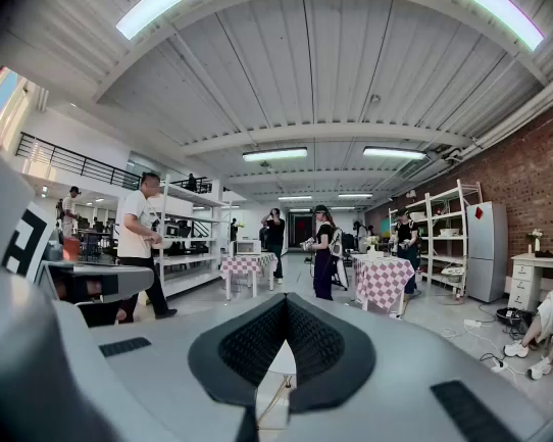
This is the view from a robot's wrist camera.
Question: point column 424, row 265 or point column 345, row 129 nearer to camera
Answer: point column 345, row 129

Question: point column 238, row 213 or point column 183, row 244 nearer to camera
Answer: point column 183, row 244

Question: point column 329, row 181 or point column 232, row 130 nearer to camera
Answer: point column 232, row 130

